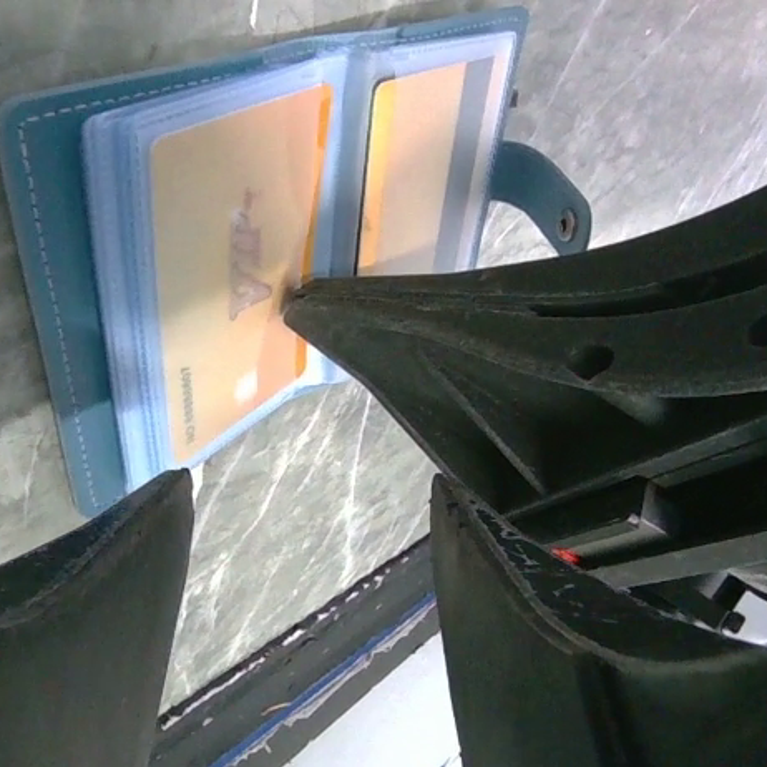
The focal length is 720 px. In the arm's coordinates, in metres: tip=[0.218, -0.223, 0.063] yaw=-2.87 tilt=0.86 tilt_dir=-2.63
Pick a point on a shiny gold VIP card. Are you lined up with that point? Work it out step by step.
Shiny gold VIP card: pixel (234, 166)
Where the gripper would land, going straight down: (173, 393)
Gap right in the image ≈ 0.023 m
Gap up in the image ≈ 0.050 m
Image right, in the arm's axes = (cos(yaw), sin(yaw)) = (cos(-2.87), sin(-2.87)) = (-0.963, -0.268)
Image up, in the arm's axes = (-sin(yaw), cos(yaw)) = (0.268, -0.963)
Move = gap right × image right + gap up × image up = 0.023 × (-0.963, -0.268) + 0.050 × (0.268, -0.963) = (-0.009, -0.054) m
Target = tip + move = (0.218, -0.223) + (-0.009, -0.054) = (0.209, -0.277) m
Distance to move = √((-0.009)² + (-0.054)²) = 0.055 m
Lined up (within 0.02 m)? 0.055 ≥ 0.02, so no
